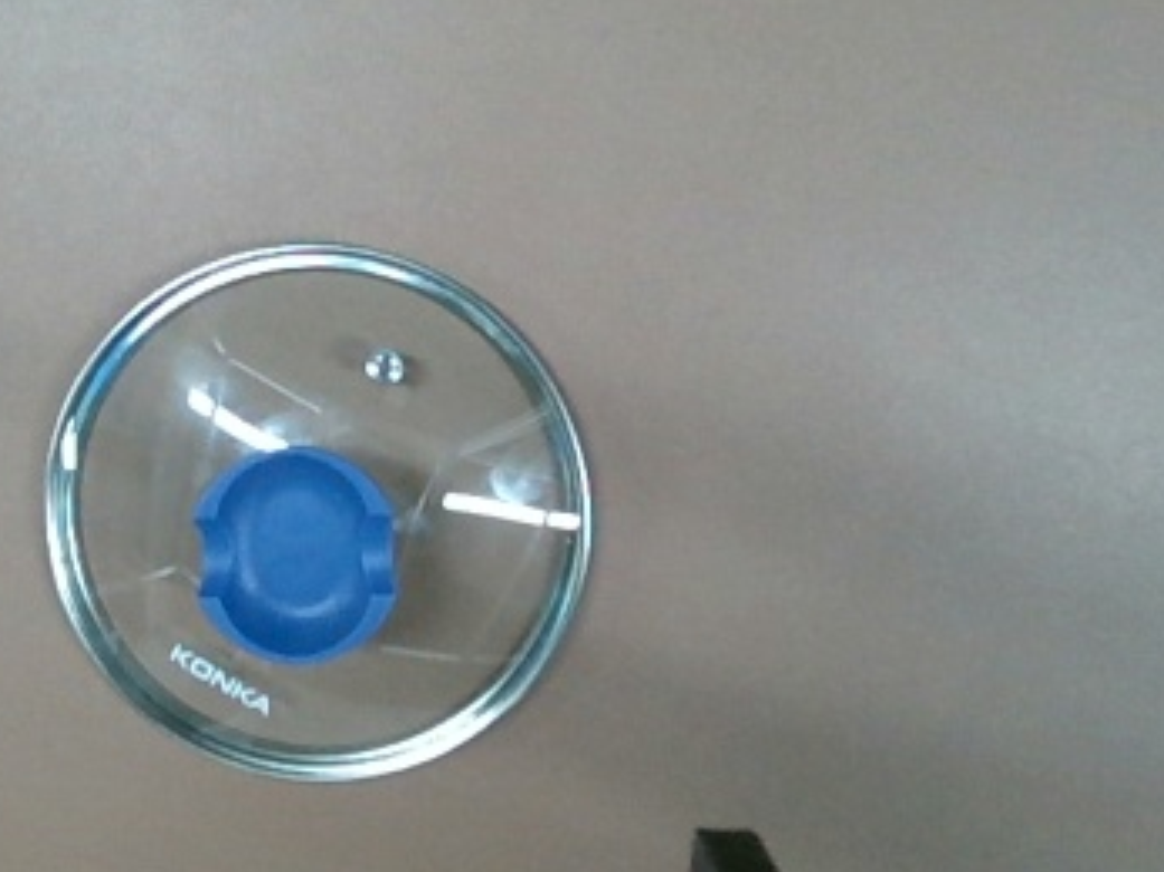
gripper opening for the blue knob near (293, 521)	0.05 metres.
the blue knob near (293, 521) depth estimate	0.36 metres.
